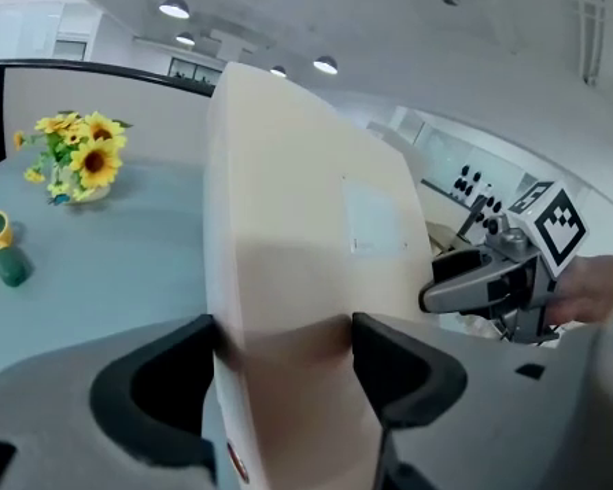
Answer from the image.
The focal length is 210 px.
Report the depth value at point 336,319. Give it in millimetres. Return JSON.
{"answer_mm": 115}
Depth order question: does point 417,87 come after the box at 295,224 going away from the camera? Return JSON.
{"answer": true}
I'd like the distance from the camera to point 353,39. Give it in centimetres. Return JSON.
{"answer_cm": 302.0}
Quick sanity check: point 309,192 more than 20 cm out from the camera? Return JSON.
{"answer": false}
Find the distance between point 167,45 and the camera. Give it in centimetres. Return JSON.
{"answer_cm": 343.6}
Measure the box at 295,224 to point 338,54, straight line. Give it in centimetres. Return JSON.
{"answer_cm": 586.1}
